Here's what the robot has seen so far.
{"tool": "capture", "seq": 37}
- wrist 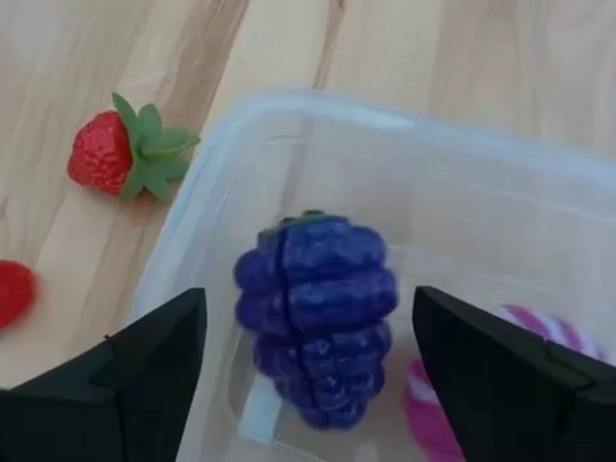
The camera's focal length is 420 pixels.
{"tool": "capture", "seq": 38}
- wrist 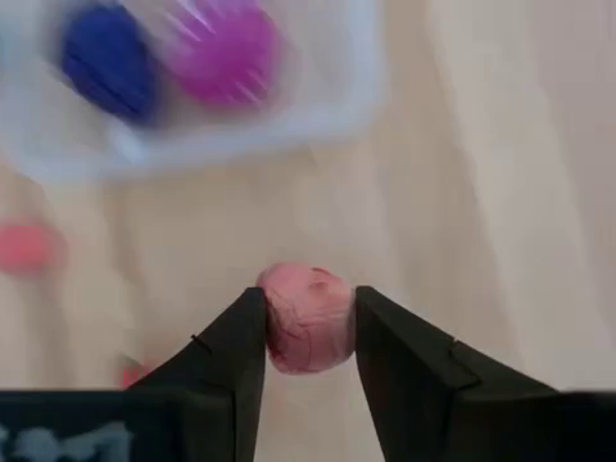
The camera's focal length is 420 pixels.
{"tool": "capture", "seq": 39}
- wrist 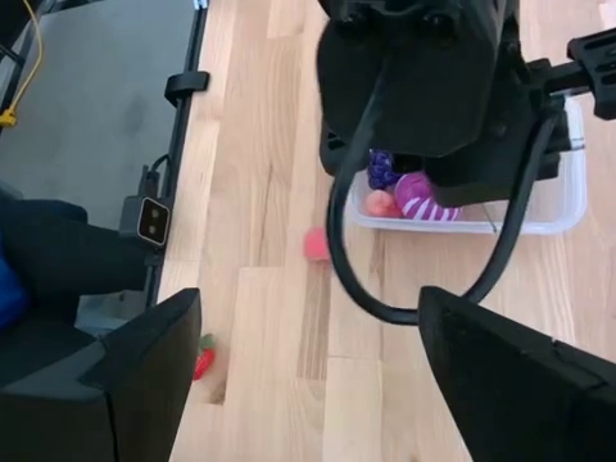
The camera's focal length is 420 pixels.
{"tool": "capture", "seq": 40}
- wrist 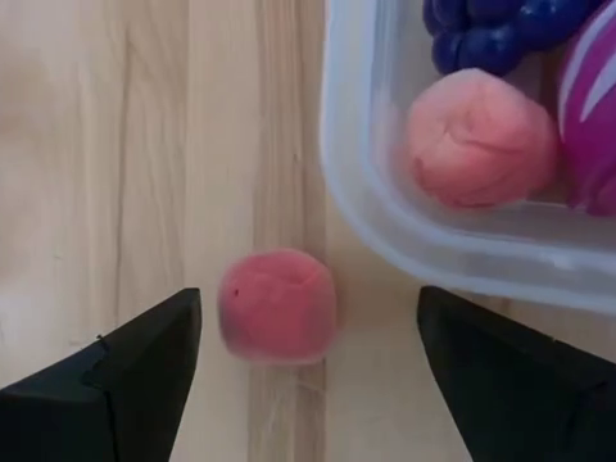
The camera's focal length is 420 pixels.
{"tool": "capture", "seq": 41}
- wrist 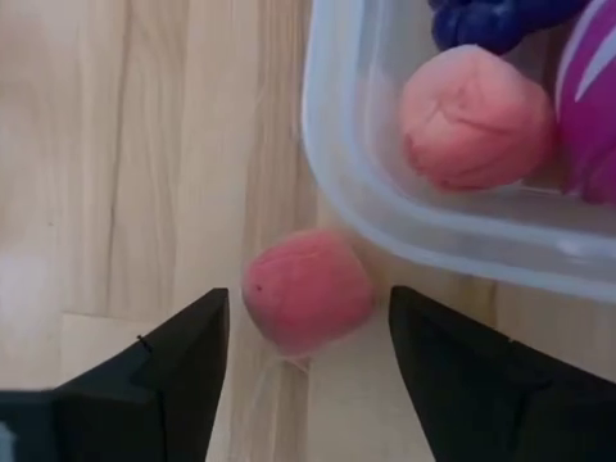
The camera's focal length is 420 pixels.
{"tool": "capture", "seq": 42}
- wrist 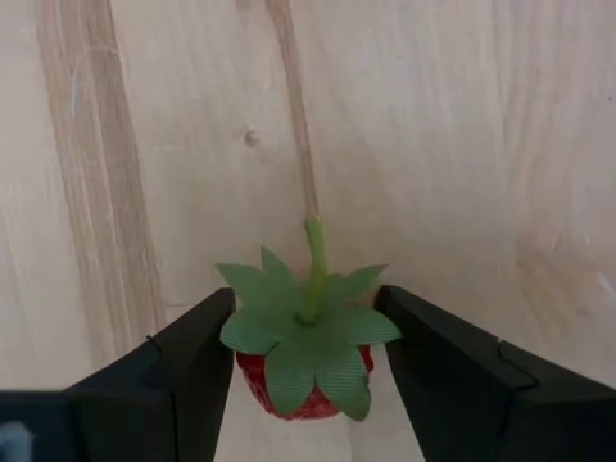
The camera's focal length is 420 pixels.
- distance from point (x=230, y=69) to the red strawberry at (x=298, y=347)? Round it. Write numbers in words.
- seven centimetres
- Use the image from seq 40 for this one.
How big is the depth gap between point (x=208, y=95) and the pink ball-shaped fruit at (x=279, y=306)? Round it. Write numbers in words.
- three centimetres
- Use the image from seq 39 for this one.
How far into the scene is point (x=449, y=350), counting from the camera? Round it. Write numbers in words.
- nine centimetres
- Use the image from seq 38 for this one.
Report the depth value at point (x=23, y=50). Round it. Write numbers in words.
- twenty-three centimetres
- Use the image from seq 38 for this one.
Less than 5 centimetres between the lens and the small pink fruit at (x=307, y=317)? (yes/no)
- no
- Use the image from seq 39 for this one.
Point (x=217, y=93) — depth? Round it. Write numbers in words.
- forty-nine centimetres
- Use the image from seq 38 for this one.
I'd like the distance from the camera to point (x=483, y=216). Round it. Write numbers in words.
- twenty-two centimetres
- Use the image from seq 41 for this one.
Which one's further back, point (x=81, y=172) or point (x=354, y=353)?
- point (x=81, y=172)
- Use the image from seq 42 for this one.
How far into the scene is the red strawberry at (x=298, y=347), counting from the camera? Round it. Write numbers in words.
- ten centimetres
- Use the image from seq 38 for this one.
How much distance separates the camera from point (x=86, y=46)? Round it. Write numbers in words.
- eighteen centimetres
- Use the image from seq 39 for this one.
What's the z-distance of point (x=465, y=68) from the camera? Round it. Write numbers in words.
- thirteen centimetres
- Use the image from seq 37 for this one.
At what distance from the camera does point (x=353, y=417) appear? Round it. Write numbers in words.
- twelve centimetres
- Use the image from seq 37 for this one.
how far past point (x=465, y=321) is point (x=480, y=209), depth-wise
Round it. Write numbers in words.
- nine centimetres
